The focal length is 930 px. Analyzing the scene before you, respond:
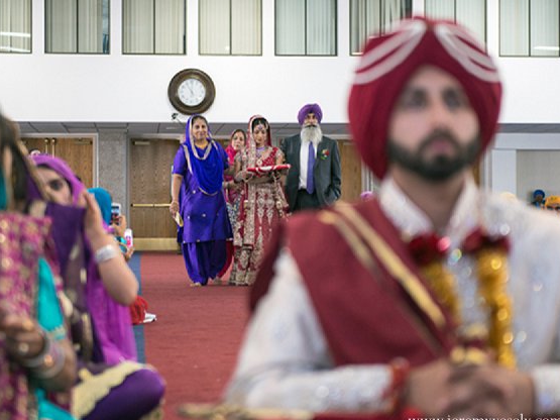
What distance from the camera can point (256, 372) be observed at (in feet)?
3.97

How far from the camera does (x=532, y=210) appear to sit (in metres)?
1.36

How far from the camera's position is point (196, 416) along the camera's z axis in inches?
44.9

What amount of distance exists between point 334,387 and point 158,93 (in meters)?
12.0

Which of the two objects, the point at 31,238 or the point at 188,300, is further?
the point at 188,300

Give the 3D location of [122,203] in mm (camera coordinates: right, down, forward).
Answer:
(-2411, -100, 14264)

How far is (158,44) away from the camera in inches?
510

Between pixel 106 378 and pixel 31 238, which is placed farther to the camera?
pixel 106 378

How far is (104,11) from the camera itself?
12894 millimetres

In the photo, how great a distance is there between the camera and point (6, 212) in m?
1.69

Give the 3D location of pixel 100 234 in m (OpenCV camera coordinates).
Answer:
(-0.44, 0.06, 2.30)

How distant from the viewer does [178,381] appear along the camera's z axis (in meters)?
3.64

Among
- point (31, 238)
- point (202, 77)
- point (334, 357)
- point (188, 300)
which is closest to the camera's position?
point (334, 357)

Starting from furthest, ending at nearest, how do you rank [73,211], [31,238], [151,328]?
[151,328]
[73,211]
[31,238]

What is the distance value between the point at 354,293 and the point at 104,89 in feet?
39.6

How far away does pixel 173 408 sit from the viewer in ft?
10.3

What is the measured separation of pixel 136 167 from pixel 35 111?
255 cm

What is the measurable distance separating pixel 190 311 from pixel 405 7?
28.8ft

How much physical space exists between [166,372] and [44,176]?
4.89 feet

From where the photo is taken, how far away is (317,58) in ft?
43.2

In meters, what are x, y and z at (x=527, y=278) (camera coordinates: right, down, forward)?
(0.34, 0.09, 1.30)

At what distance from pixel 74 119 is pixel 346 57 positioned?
3907mm
